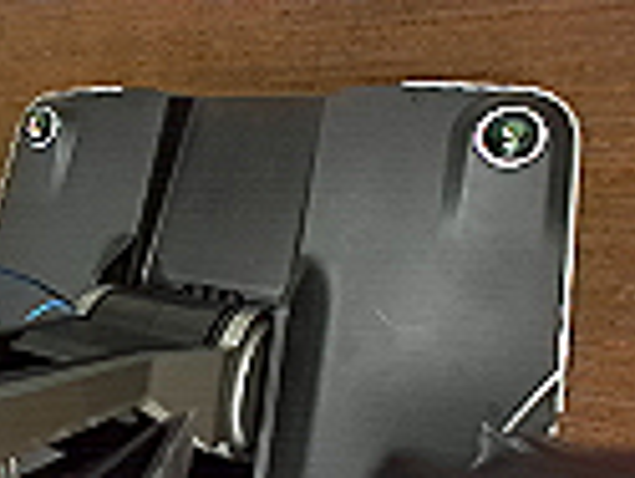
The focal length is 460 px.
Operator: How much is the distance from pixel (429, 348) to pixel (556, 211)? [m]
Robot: Somewhere around 0.158 meters.
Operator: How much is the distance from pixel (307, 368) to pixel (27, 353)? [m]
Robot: Somewhere around 0.230 meters.
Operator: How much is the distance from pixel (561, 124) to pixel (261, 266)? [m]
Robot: Somewhere around 0.306 meters.
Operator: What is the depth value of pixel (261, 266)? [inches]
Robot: The depth is 19.1 inches.
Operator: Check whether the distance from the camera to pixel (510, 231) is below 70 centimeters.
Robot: yes
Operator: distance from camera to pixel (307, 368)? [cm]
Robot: About 42.0 centimeters.
